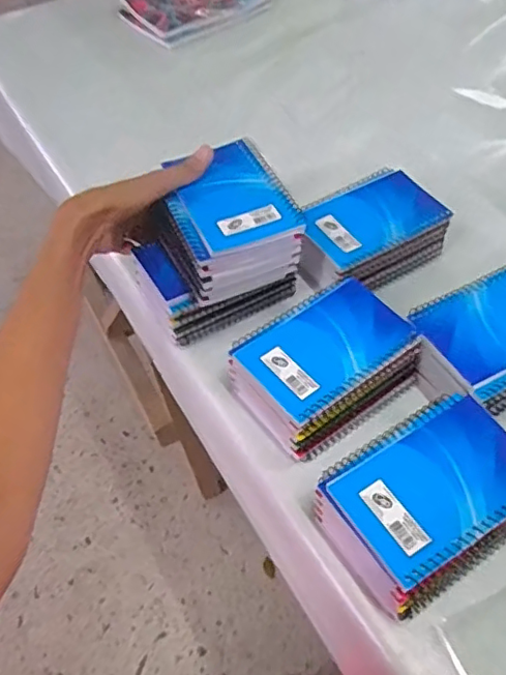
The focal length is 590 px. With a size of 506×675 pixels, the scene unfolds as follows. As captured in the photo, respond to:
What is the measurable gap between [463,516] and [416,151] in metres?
0.49

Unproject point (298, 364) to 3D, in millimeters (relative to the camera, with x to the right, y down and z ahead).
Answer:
(36, 21, 460)

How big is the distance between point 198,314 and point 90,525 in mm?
853

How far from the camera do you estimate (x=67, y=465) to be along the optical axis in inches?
50.49

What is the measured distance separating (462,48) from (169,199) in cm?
54.1

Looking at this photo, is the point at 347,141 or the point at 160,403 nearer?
the point at 347,141

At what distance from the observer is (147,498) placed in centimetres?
124.6

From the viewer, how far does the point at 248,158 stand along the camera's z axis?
0.52 m

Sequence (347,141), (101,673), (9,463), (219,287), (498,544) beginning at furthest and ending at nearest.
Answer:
(101,673) → (347,141) → (219,287) → (498,544) → (9,463)

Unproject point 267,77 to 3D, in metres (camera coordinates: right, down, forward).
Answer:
(0.019, -0.342, 0.782)

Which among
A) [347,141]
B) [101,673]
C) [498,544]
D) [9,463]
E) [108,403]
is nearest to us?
[9,463]

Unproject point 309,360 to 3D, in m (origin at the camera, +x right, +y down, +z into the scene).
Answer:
(0.045, 0.018, 0.461)

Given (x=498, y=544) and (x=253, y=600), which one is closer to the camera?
(x=498, y=544)

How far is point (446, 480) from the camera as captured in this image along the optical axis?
1.298 ft

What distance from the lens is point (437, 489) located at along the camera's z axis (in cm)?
39.3

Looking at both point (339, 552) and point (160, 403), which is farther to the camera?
point (160, 403)

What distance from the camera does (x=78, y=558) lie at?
1.18 m

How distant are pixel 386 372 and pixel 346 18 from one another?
0.60 metres

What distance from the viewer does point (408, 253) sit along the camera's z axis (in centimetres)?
55.7

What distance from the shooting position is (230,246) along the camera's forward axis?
46.2 cm

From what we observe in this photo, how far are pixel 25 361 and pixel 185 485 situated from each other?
0.92m

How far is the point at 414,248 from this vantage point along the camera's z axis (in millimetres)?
559

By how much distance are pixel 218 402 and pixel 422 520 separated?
0.21 meters
